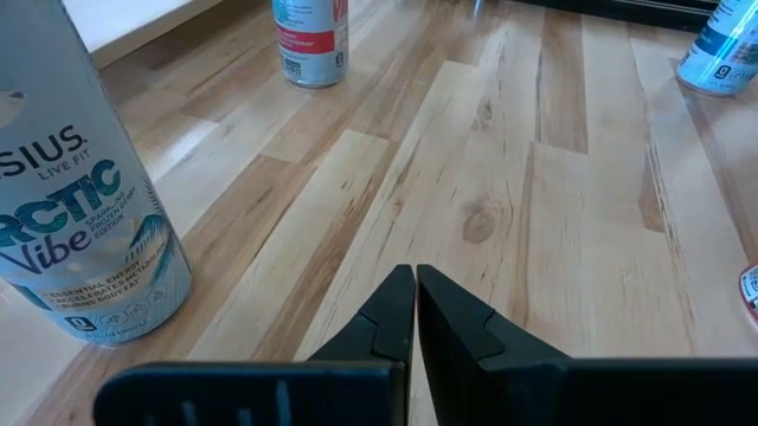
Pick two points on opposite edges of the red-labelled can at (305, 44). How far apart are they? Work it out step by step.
Physical span: about 5.4 cm
Edges: (278, 44), (347, 44)
Apparent span = 347 - 278 = 69 px
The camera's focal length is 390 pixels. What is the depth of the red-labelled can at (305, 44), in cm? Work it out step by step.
Distance from the camera = focal length * physical span / apparent span = 390 * 5.4 / 69 = 30.5 cm
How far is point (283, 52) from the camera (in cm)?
30.8
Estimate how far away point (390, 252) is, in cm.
21.2
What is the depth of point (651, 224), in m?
0.238
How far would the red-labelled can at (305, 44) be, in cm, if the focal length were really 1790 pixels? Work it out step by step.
Distance from the camera = focal length * physical span / apparent span = 1790 * 5.4 / 69 = 140.1 cm
